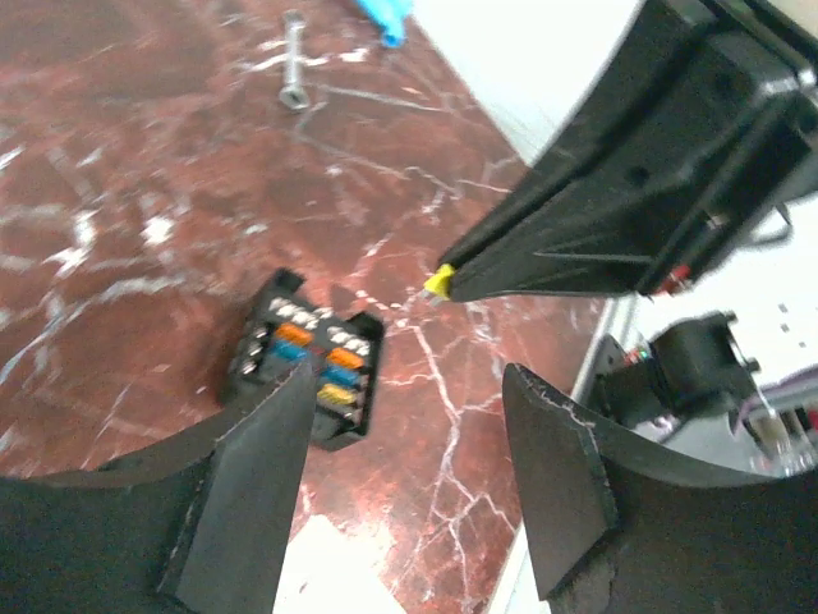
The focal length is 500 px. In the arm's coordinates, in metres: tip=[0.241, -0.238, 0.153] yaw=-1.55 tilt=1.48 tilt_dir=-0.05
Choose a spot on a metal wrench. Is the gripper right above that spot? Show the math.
Metal wrench: pixel (294, 96)
Where the gripper would land: (201, 477)
Error right in the picture ~ 0.006 m
Error up in the picture ~ 0.326 m
Picture right, in the arm's axes = (cos(yaw), sin(yaw)) = (cos(-1.55), sin(-1.55)) = (0.021, -1.000)
Picture up, in the arm's axes = (-sin(yaw), cos(yaw)) = (1.000, 0.021)
Move = error right * picture right + error up * picture up = 0.006 * (0.021, -1.000) + 0.326 * (1.000, 0.021) = (0.326, 0.001) m
Goal = tip + move = (0.241, -0.238) + (0.326, 0.001) = (0.567, -0.237) m
Length of the move = sqrt(0.326**2 + 0.001**2) = 0.326 m
Lined up (within 0.02 m)? 0.326 >= 0.02, so no
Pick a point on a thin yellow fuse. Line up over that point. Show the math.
Thin yellow fuse: pixel (439, 284)
Where the gripper would land: (201, 477)
Error right in the picture ~ 0.028 m
Error up in the picture ~ 0.047 m
Picture right, in the arm's axes = (cos(yaw), sin(yaw)) = (cos(-1.55), sin(-1.55)) = (0.021, -1.000)
Picture up, in the arm's axes = (-sin(yaw), cos(yaw)) = (1.000, 0.021)
Move = error right * picture right + error up * picture up = 0.028 * (0.021, -1.000) + 0.047 * (1.000, 0.021) = (0.048, -0.027) m
Goal = tip + move = (0.241, -0.238) + (0.048, -0.027) = (0.289, -0.265) m
Length of the move = sqrt(0.048**2 + (-0.027)**2) = 0.055 m
Lined up already (within 0.02 m)? 0.055 >= 0.02, so no
